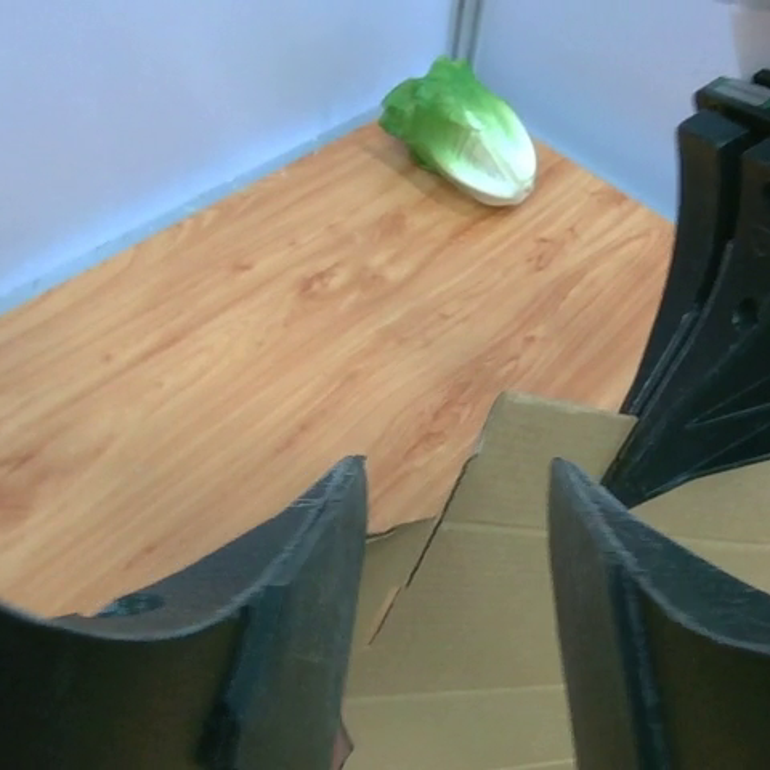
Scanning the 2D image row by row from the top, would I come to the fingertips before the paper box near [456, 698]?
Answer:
Yes.
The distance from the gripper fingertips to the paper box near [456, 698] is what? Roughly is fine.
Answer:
Looks like 153 millimeters.
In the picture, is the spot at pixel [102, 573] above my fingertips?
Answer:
No.
